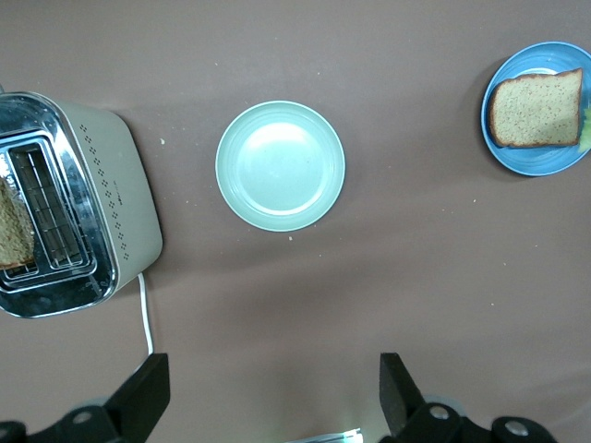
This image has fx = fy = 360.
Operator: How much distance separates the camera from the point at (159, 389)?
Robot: around 14.0 cm
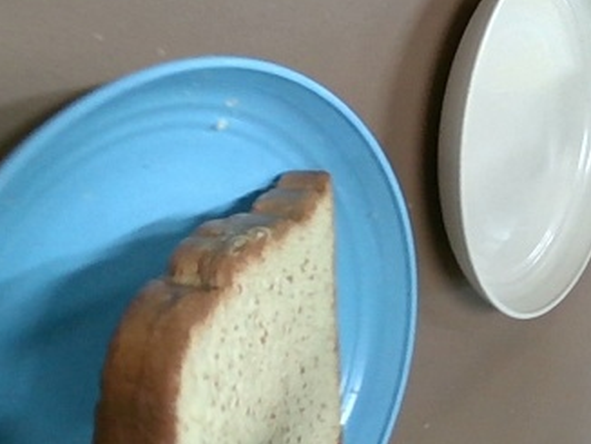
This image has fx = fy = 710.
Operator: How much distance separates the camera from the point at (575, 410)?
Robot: around 54.2 cm
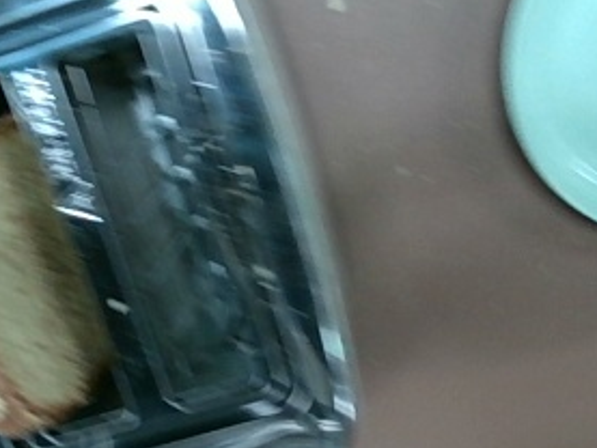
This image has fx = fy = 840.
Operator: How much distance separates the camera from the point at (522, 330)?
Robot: around 49.9 cm
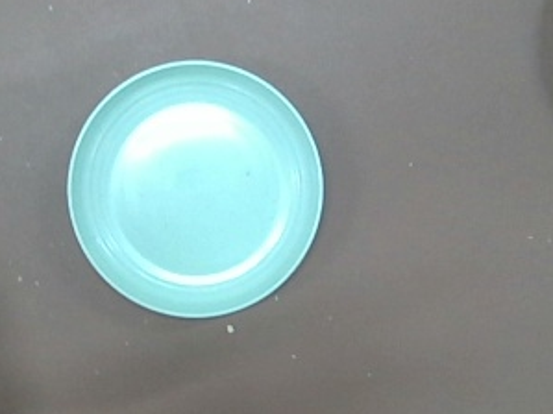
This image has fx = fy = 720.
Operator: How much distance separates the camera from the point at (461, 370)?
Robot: around 61.5 cm
